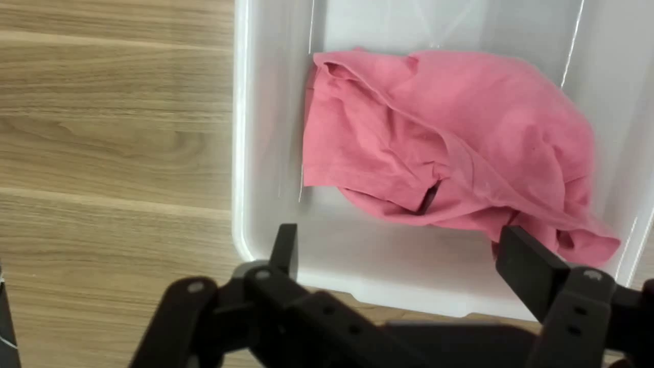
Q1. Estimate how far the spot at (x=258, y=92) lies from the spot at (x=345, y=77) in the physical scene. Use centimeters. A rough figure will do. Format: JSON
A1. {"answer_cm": 7}

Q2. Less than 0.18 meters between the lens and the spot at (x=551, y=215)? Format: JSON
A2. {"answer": false}

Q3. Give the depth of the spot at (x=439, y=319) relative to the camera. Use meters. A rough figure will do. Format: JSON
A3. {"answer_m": 0.27}

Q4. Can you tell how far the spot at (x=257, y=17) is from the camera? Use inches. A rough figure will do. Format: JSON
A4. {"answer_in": 9}

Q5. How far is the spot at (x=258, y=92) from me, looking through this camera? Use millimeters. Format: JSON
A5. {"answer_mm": 256}

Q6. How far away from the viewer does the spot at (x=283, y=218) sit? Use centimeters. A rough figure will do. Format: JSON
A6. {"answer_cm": 33}

